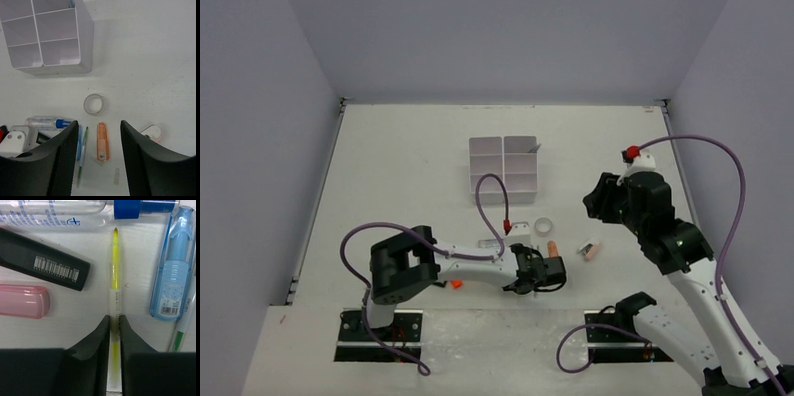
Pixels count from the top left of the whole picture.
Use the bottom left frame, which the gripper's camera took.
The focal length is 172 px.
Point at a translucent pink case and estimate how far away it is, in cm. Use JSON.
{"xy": [12, 301], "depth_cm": 13.4}
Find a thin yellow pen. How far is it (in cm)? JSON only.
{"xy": [114, 263], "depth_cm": 13.5}
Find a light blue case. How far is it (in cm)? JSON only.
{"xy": [175, 263], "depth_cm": 12.5}
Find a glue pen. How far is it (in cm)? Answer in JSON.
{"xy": [45, 205], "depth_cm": 10.2}
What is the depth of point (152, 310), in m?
0.139
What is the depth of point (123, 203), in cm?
10.2
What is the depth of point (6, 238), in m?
0.119
